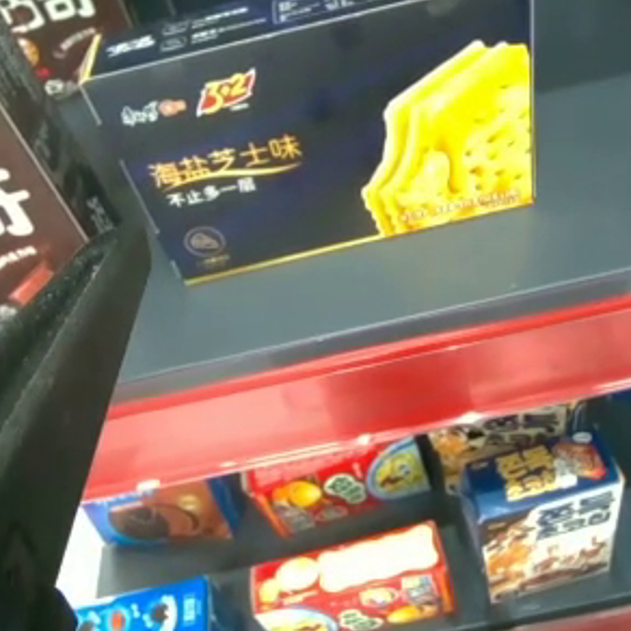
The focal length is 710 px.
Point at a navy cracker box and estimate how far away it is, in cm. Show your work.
Pixel: (312, 113)
Edges: (121, 163), (530, 69)
Apparent size = √((530 − 121)² + (163 − 69)²) = 420 px
Real size ≈ 16.1 cm
Depth = focal length × real size ÷ apparent size = 710 × 16.1 ÷ 420 = 27.2 cm
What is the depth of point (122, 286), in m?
0.114
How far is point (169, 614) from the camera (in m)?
0.555
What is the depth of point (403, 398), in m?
0.289
